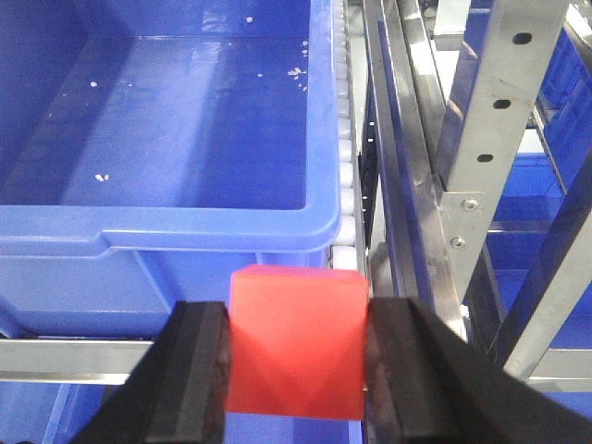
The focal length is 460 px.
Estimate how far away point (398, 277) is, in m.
0.431
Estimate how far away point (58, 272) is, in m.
0.290
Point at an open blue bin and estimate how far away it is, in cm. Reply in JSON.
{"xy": [319, 198], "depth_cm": 24.2}
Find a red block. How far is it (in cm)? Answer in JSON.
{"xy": [298, 339], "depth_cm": 11.1}
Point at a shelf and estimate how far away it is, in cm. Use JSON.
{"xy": [435, 198], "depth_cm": 42.3}
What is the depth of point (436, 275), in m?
0.372
